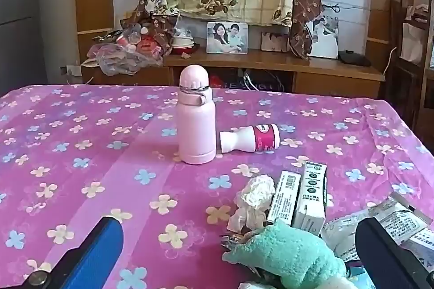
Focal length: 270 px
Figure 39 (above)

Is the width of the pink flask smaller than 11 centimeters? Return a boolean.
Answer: True
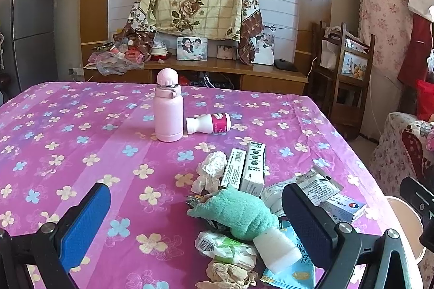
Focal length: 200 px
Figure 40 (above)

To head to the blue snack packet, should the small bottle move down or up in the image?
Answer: Down
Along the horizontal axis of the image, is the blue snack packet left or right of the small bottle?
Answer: Right
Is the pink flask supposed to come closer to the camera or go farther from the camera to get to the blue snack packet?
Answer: Closer
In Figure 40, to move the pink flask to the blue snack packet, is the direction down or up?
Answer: Down
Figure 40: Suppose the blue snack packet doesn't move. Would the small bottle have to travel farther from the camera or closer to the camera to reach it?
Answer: Closer
